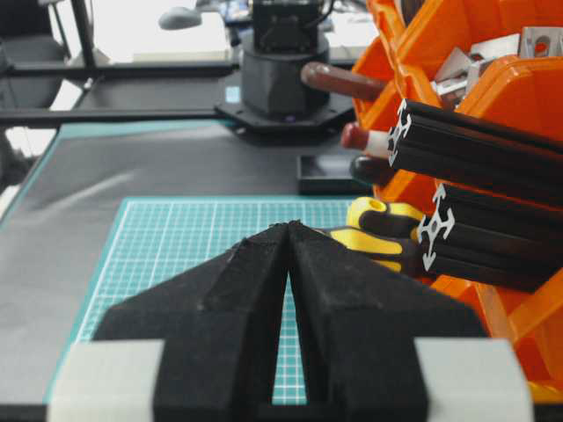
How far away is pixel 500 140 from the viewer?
7.74 inches

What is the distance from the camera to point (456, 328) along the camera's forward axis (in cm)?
8.2

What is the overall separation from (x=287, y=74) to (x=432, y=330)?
23.39 inches

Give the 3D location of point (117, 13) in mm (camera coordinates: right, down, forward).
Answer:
(-293, -375, 1041)

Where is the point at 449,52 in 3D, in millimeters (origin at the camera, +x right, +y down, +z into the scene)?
(99, -97, 332)

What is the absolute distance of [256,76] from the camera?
26.07 inches

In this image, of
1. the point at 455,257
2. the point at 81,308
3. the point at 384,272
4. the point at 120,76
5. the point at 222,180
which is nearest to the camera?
the point at 384,272

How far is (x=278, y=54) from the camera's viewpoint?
2.101ft

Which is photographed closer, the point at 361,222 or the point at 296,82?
the point at 361,222

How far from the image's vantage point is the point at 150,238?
0.56m

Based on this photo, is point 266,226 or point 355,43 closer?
point 266,226

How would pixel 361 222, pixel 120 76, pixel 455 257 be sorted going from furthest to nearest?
pixel 120 76, pixel 361 222, pixel 455 257

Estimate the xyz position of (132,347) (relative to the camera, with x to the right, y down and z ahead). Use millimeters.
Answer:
(-18, 16, 72)

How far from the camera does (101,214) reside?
1.916 feet

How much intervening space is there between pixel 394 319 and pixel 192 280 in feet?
0.11

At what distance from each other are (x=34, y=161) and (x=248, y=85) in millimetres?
268

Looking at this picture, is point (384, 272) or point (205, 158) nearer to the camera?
point (384, 272)

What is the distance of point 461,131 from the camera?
19.4 cm

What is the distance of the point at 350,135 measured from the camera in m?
0.38

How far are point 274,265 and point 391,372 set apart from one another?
3.8cm

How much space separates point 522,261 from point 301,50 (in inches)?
19.60

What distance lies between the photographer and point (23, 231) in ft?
1.86

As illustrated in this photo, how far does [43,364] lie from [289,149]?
359 mm
